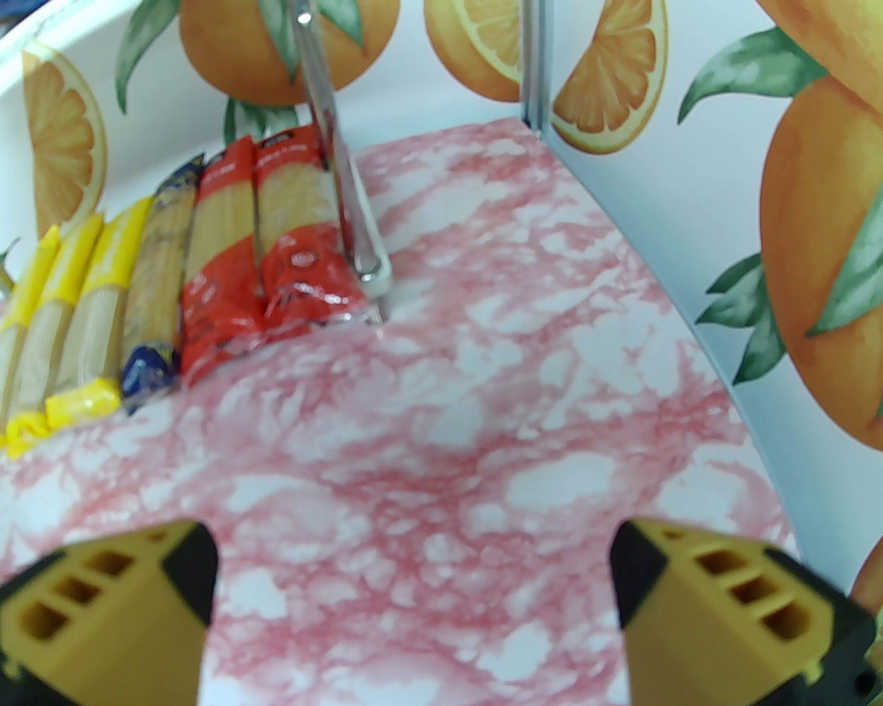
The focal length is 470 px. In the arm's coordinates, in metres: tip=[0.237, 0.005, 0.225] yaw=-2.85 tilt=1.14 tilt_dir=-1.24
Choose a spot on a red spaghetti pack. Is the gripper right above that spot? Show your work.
Red spaghetti pack: at (311, 283)
Going straight down, the gripper lands at: (453, 612)
Offset right in the picture ≈ -0.080 m
Offset up in the picture ≈ 0.196 m
Picture right, in the arm's axes = (cos(yaw), sin(yaw)) = (cos(-2.85), sin(-2.85)) = (-0.958, -0.287)
Picture up, in the arm's axes = (-sin(yaw), cos(yaw)) = (0.287, -0.958)
Move = offset right × picture right + offset up × picture up = -0.080 × (-0.958, -0.287) + 0.196 × (0.287, -0.958) = (0.133, -0.165) m
Goal = tip + move = (0.237, 0.005) + (0.133, -0.165) = (0.370, -0.160) m
Distance to move = √(0.133² + (-0.165)²) = 0.212 m
Lined up (within 0.02 m)? 0.212 ≥ 0.02, so no
